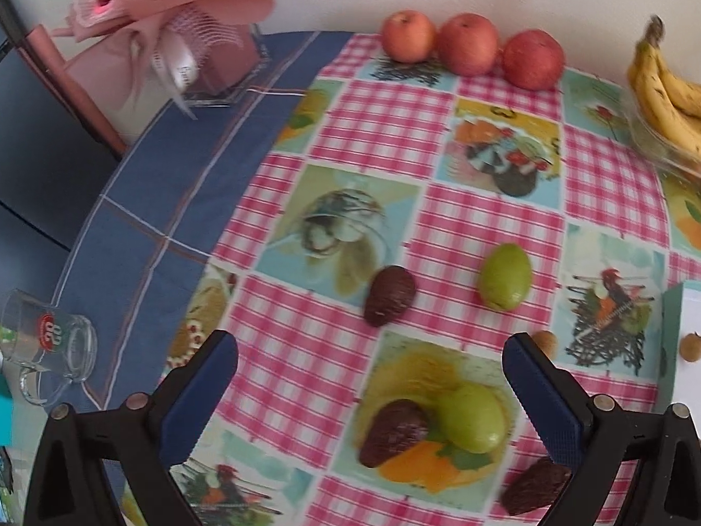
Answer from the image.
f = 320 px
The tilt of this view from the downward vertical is 24°.
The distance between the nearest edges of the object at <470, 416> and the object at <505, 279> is 5.1 centimeters.
